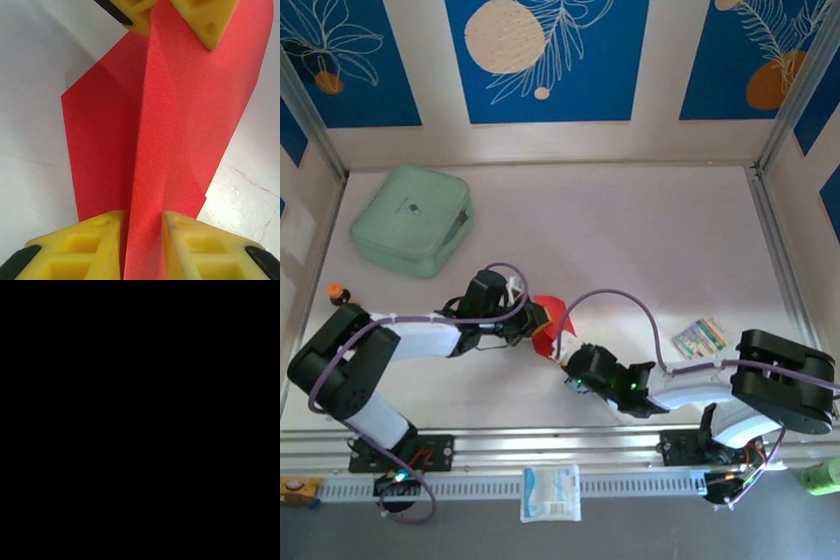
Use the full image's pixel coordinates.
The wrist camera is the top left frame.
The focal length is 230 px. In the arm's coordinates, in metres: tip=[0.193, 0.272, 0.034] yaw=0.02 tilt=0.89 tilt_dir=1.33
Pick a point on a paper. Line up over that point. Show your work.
Paper: pixel (189, 116)
Spot straight below the gripper: (144, 221)
Offset right in the picture ≈ 0.020 m
Offset up in the picture ≈ 0.049 m
Picture right, in the arm's axes = (cos(yaw), sin(yaw)) = (cos(0.02), sin(0.02)) = (1.000, 0.020)
Picture up, in the arm's axes = (-sin(yaw), cos(yaw)) = (-0.020, 1.000)
Move = offset right × picture right + offset up × picture up = 0.020 × (1.000, 0.020) + 0.049 × (-0.020, 1.000) = (0.019, 0.049) m
Target = tip + move = (0.193, 0.272) + (0.019, 0.049) = (0.212, 0.321) m
Distance to move = √(0.019² + 0.049²) = 0.053 m
Lined up already (within 0.02 m)? 0.053 ≥ 0.02, so no
